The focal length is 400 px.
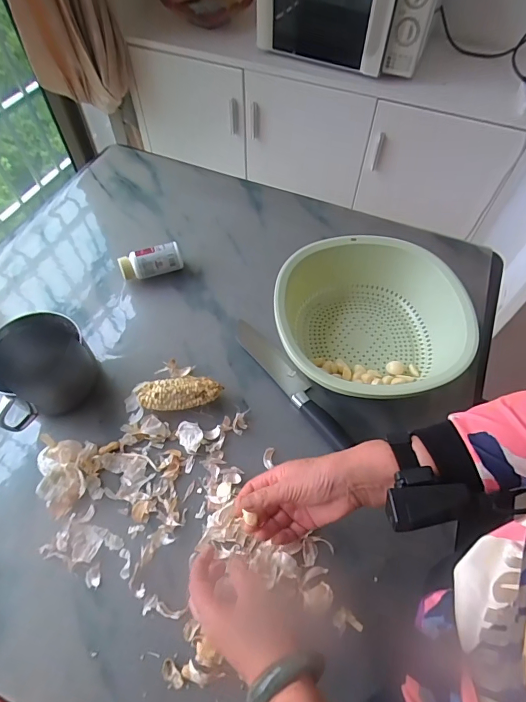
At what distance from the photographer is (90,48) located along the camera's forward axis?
126.1 centimetres

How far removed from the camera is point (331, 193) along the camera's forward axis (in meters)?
1.549

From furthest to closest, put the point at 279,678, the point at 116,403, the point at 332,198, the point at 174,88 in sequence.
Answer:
the point at 332,198 > the point at 174,88 > the point at 116,403 > the point at 279,678

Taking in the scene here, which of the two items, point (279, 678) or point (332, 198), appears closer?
point (279, 678)

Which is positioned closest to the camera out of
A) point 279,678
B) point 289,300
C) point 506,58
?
point 279,678

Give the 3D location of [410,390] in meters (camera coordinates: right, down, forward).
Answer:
(0.190, 0.051, 0.518)

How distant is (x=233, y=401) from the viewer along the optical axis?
0.619 m

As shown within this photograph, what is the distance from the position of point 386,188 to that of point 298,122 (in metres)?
0.353

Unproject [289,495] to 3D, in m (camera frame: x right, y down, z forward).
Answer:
(0.026, 0.146, 0.406)

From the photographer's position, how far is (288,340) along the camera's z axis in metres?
0.552

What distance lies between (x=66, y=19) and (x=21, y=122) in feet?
1.620

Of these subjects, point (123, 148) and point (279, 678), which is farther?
point (123, 148)

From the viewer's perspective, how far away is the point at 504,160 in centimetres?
122.1

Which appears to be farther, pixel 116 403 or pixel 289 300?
pixel 289 300

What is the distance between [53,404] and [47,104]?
1477 mm

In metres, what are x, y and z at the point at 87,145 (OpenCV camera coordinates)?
(-0.754, -0.881, 1.724)

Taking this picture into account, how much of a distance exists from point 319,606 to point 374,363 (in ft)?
1.154

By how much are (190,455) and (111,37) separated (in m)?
1.408

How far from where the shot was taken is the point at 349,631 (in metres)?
0.462

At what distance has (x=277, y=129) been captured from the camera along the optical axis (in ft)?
4.359

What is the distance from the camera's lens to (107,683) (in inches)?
17.28

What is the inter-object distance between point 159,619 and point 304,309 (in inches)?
19.26

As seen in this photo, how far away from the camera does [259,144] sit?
139.7 cm
